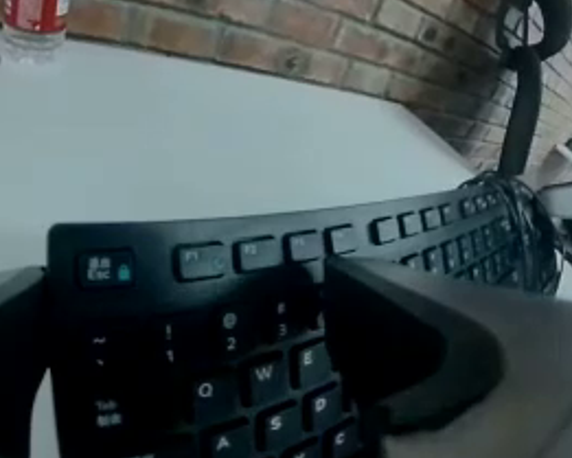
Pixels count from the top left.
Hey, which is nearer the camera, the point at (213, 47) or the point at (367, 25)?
point at (213, 47)
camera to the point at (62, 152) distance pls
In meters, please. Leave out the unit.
0.189
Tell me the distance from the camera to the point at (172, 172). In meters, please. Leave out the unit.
0.232
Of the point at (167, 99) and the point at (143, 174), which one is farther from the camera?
point at (167, 99)
